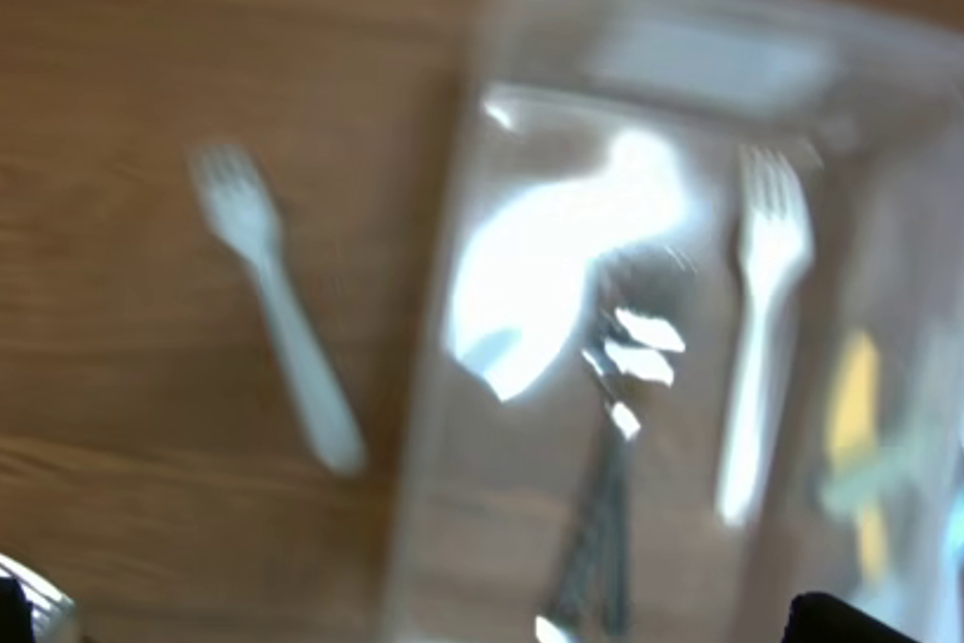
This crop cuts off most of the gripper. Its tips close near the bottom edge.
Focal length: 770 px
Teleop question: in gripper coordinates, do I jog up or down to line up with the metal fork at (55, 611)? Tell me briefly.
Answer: It's down in the gripper's frame.
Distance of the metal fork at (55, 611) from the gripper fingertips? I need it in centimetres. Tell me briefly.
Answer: It measures 32.5 centimeters.
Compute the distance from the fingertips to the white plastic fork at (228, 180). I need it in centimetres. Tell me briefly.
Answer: Around 29.3 centimeters to the white plastic fork at (228, 180).
